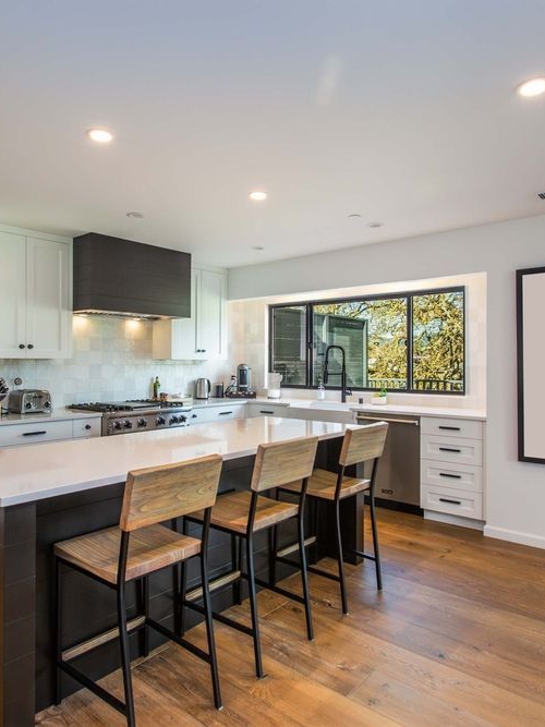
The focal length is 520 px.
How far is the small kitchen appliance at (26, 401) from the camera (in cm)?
403.9
